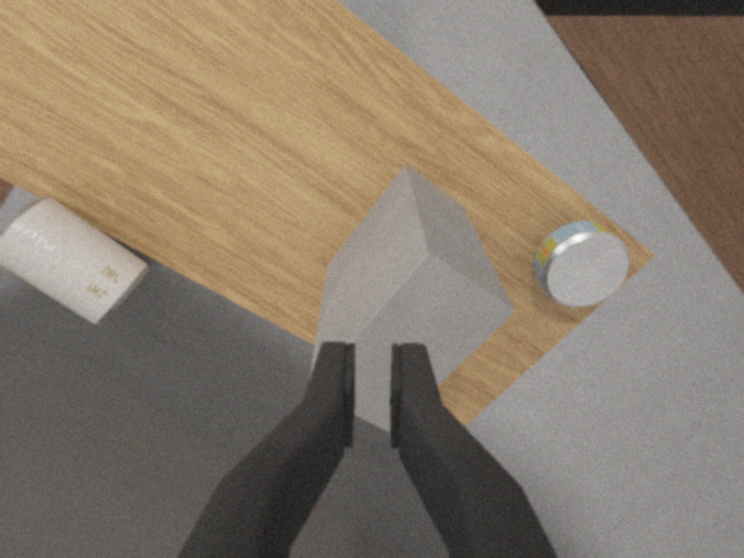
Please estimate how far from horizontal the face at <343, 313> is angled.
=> About 90 deg.
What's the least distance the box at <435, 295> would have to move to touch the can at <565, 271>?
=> About 0.091 m.
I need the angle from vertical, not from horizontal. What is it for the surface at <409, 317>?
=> About 90 deg.
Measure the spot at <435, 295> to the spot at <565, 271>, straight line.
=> About 0.226 m.
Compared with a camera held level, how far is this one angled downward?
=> About 60 deg.
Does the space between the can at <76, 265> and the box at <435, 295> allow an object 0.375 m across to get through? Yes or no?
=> No.
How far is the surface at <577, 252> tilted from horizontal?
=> About 0 deg.
